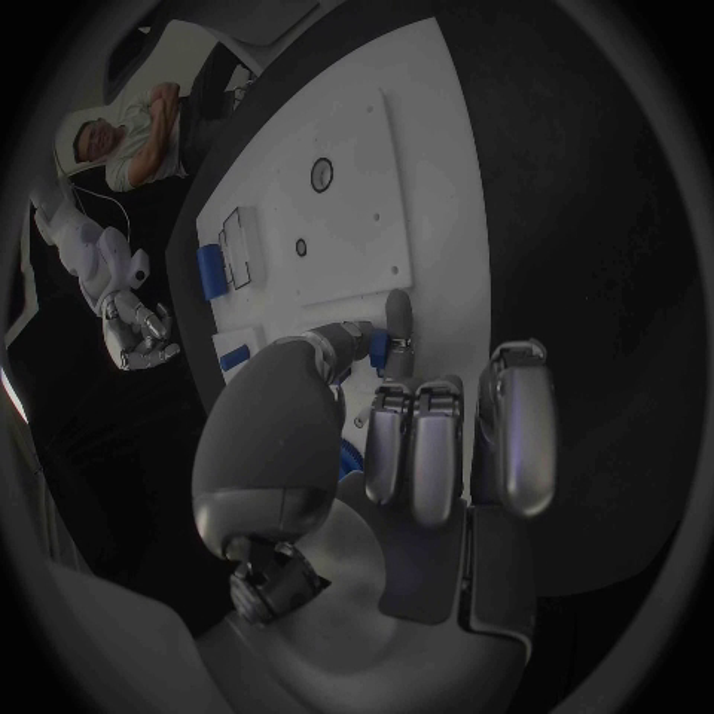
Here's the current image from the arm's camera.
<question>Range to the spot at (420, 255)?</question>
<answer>12.3 cm</answer>
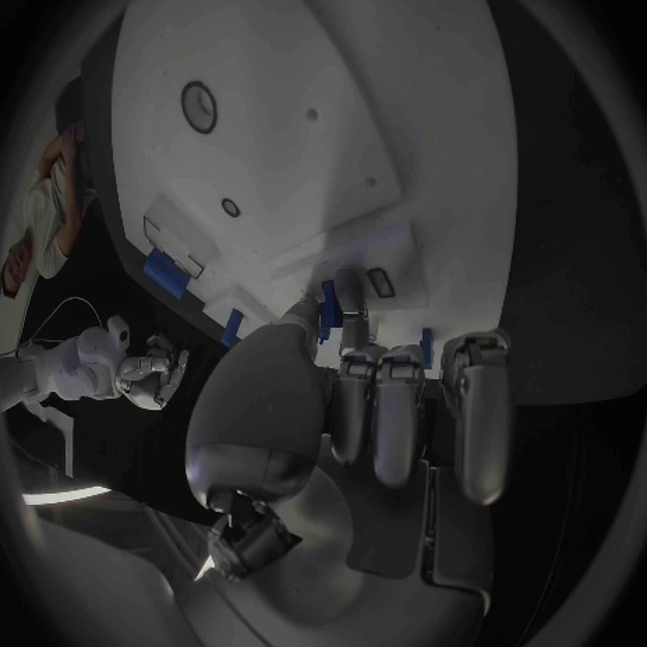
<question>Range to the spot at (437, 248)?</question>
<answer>8.8 cm</answer>
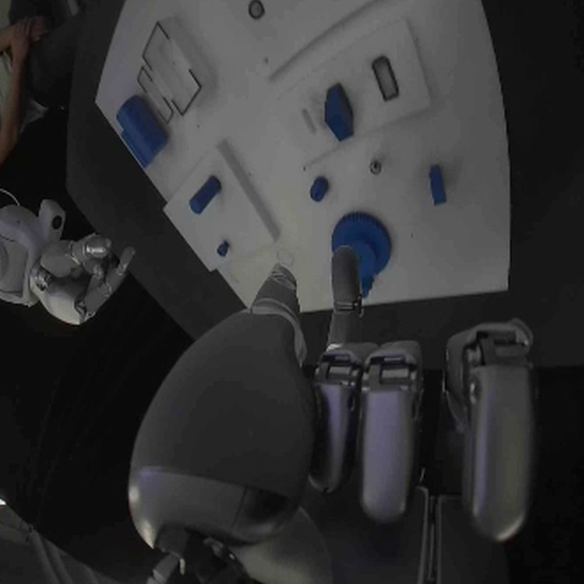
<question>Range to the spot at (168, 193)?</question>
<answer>29.8 cm</answer>
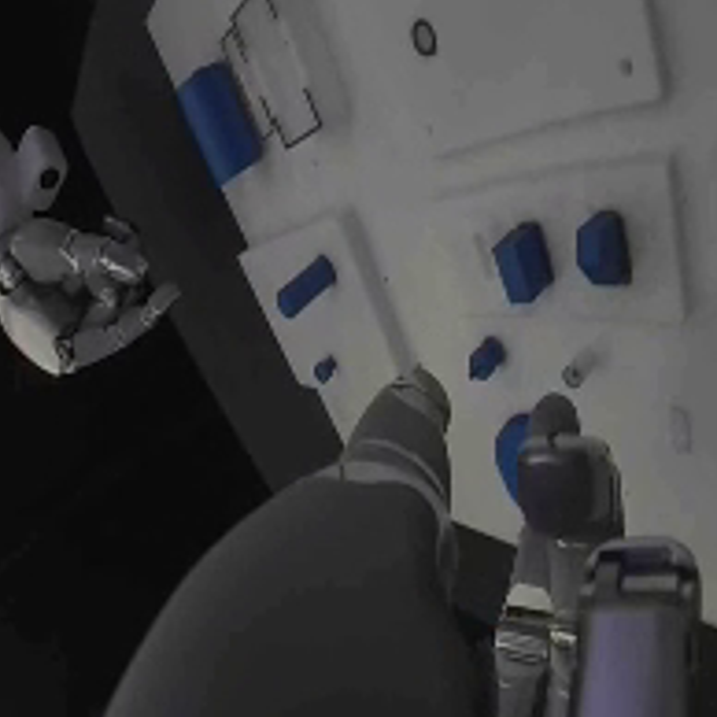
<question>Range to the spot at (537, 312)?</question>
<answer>21.7 cm</answer>
